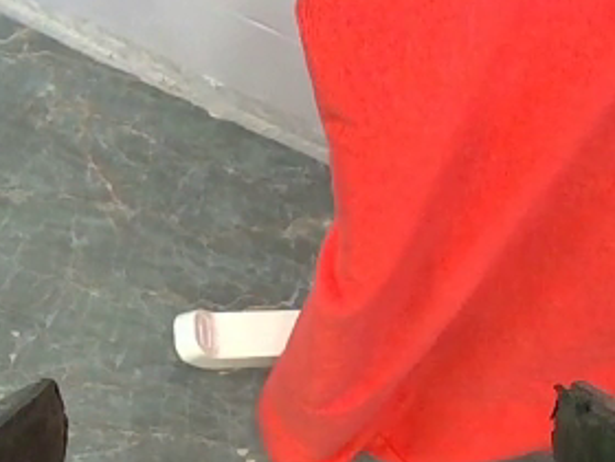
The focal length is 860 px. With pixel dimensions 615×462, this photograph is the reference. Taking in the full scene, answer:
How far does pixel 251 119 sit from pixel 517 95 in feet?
1.230

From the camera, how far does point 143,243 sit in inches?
21.30

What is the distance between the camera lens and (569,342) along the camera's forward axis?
0.349 m

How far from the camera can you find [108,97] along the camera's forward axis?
0.589 meters

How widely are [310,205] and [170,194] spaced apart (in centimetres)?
9.3

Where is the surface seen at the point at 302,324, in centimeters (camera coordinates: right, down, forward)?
(-0.2, 3.6, 32.9)

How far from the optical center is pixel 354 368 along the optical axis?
1.057 feet

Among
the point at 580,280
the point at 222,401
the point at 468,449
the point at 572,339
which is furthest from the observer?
the point at 222,401

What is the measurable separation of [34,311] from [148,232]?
86mm

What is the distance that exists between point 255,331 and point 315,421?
0.137m

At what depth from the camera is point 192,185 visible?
569mm

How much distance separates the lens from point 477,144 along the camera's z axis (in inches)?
9.45

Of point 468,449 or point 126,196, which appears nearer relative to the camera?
point 468,449

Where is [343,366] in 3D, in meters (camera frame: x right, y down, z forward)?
(0.014, 0.050, 0.316)

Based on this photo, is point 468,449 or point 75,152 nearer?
point 468,449

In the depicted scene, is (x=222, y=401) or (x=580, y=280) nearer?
(x=580, y=280)

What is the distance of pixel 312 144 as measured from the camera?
0.589 metres

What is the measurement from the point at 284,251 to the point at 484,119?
333 mm

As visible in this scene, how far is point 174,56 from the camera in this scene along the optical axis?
576mm

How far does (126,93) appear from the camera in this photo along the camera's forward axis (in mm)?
594

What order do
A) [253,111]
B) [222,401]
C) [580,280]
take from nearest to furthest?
[580,280] < [222,401] < [253,111]

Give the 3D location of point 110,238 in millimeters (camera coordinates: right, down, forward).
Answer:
(-122, 6, 538)

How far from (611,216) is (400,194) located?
3.70 inches
